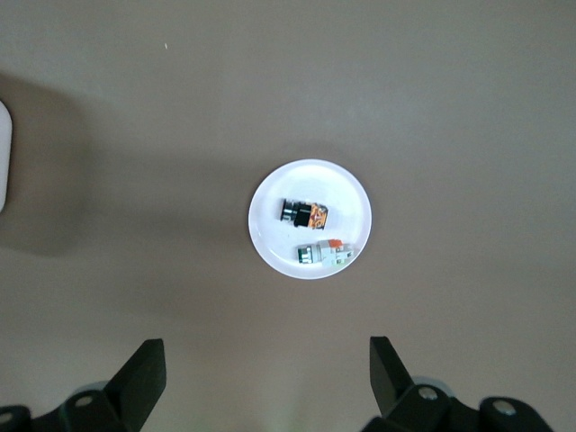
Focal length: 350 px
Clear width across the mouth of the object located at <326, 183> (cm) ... 17.4 centimetres
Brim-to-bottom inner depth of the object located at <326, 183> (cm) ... 1.1 centimetres
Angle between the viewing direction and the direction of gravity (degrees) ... 13°
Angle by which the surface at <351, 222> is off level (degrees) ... 4°
